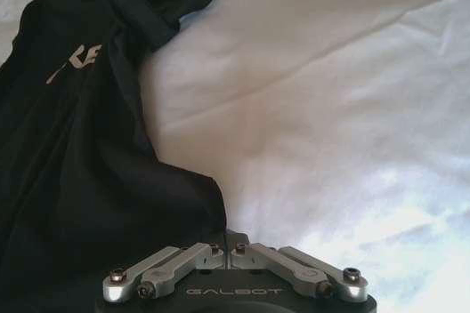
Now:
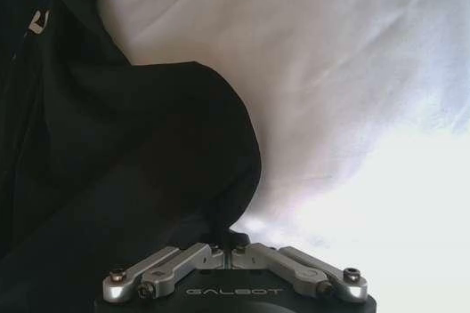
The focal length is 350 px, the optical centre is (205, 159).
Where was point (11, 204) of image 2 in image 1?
[2, 249]
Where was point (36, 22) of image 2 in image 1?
[77, 56]
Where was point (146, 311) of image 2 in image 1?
on the gripper
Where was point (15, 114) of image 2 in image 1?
[32, 147]
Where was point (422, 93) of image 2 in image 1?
out of view
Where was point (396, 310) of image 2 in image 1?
out of view
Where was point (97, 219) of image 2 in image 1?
[84, 310]
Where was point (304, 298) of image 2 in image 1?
on the gripper
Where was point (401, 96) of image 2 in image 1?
[413, 306]
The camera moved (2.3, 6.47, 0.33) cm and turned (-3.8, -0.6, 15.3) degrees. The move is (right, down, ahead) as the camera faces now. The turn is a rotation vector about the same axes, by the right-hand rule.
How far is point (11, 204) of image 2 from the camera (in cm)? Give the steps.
Same point in image 1: (2, 249)
Lens distortion: small
With the camera's turn undone = (2, 249) rotated by (3.8, 0.6, -15.3) degrees = (38, 273)
Shift in y = 273 − 204 = 69 px
Pixels from centre = 273 − 159 = 114 px
Depth = (focal length × move down − pixels from centre × move ahead) / shift = (350 × 6.47 − 114 × 0.33) / 69 = (2264.5 − 37.62) / 69 = 2226.88 / 69 = 32.3 cm
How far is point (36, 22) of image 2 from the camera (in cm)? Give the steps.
Same point in image 1: (77, 56)
Lens distortion: small
With the camera's turn undone = (77, 56) rotated by (3.8, 0.6, -15.3) degrees = (53, 69)
Shift in y = 69 − 22 = 47 px
Pixels from centre = 69 − 159 = -90 px
Depth = (focal length × move down − pixels from centre × move ahead) / shift = (350 × 6.47 − (-90) × 0.33) / 47 = (2264.5 − (-29.7)) / 47 = 2294.2 / 47 = 48.8 cm
